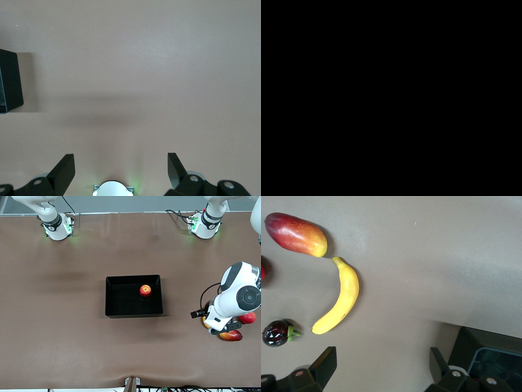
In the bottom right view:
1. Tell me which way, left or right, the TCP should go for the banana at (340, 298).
left
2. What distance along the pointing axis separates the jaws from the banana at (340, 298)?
7.1 in
